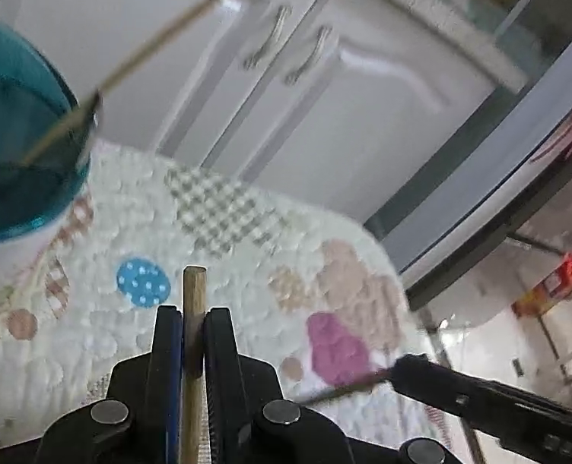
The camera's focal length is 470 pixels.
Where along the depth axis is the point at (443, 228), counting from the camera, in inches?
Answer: Looks like 36.7 in.
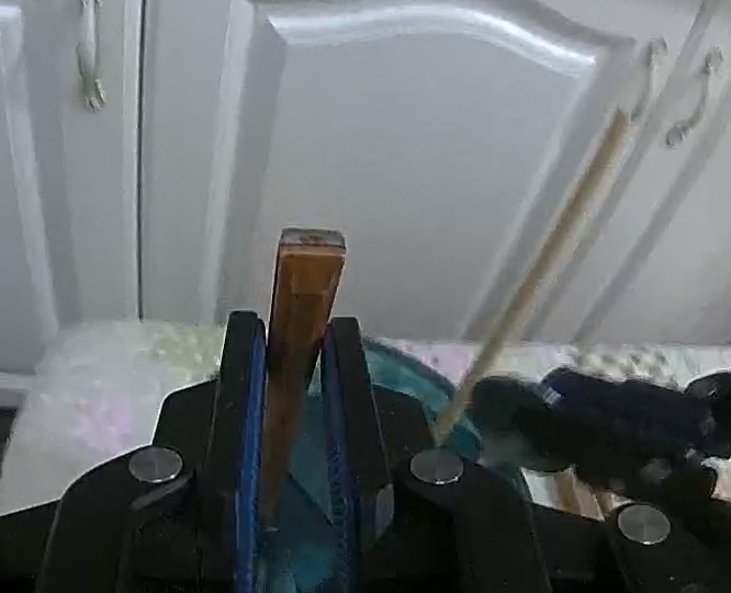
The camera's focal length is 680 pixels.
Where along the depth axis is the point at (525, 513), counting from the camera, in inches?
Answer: Looks like 3.1 in.
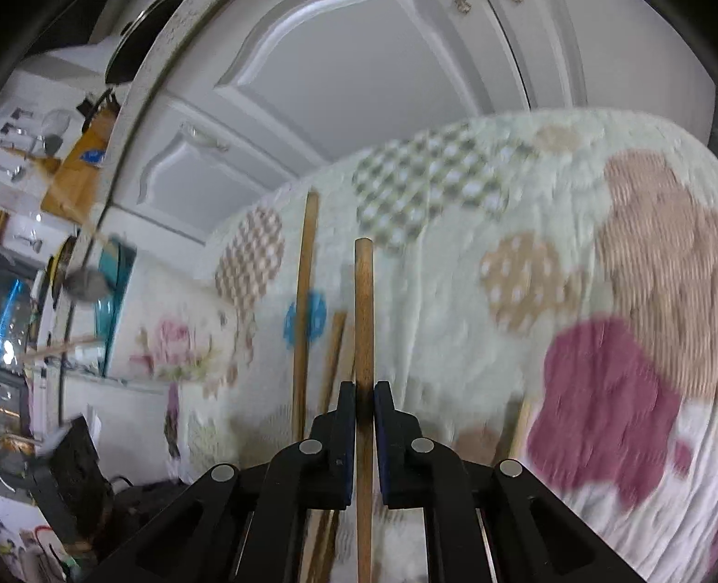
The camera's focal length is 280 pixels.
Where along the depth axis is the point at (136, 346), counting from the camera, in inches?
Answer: Looks like 6.2 in.
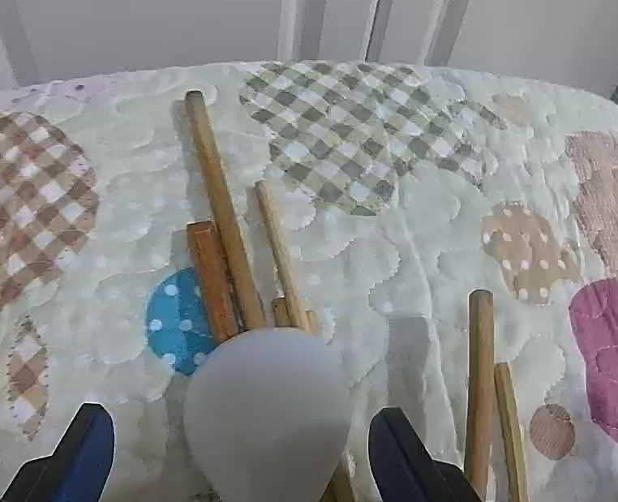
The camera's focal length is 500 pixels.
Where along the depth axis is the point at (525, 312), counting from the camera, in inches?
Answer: Looks like 7.3 in.
